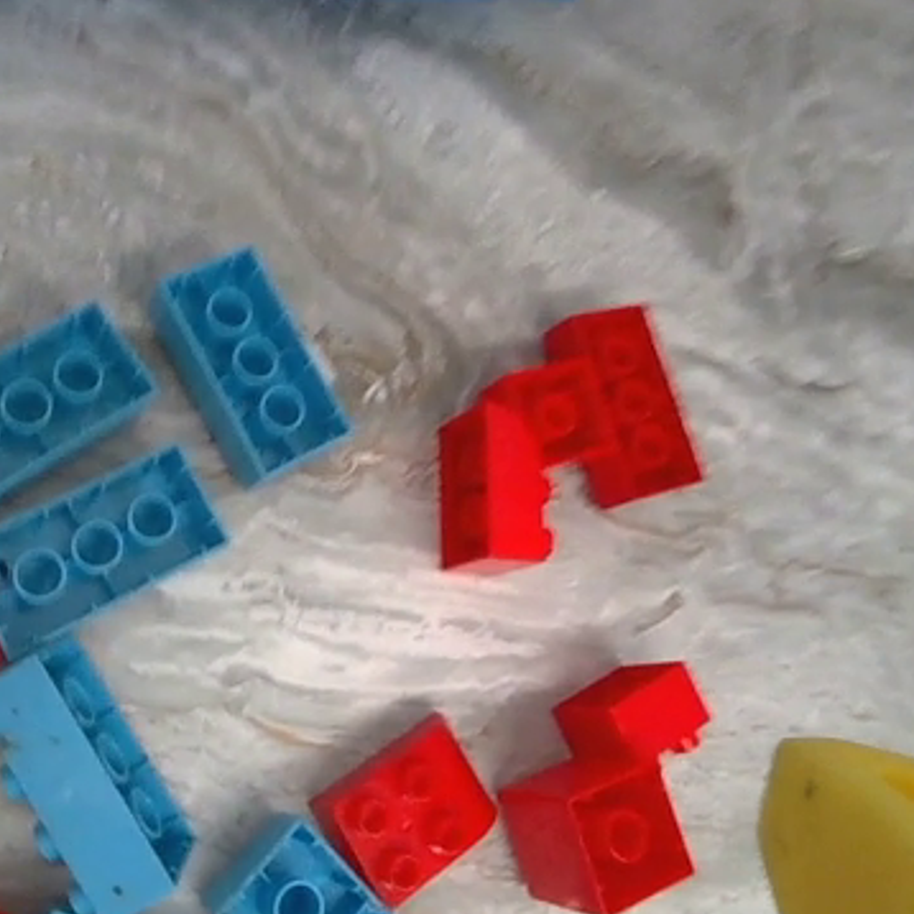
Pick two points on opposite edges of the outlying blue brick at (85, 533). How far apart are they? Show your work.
Physical size ≈ 3.1 cm
Edge pixels: (67, 496), (118, 601)
Size in the image = √((118 - 67)² + (601 - 496)²) = 117 px
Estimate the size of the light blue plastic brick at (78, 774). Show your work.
Physical size ≈ 6.3 cm
Edge pixels: (15, 664), (152, 903)
Size in the image = √((152 - 15)² + (903 - 664)²) = 275 px
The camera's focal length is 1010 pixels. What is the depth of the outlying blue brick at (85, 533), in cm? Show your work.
Distance from the camera = focal length × physical size / size in the image = 1010 × 3.1 / 117 = 26.8 cm
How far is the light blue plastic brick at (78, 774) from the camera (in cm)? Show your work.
Distance from the camera = focal length × physical size / size in the image = 1010 × 6.3 / 275 = 23.1 cm
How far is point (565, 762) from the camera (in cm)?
30.1
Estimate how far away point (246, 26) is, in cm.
34.4
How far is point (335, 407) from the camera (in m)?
0.289
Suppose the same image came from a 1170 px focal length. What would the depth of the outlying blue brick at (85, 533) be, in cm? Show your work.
Distance from the camera = focal length × physical size / size in the image = 1170 × 3.1 / 117 = 31.0 cm
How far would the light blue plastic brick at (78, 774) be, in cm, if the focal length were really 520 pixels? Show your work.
Distance from the camera = focal length × physical size / size in the image = 520 × 6.3 / 275 = 11.9 cm
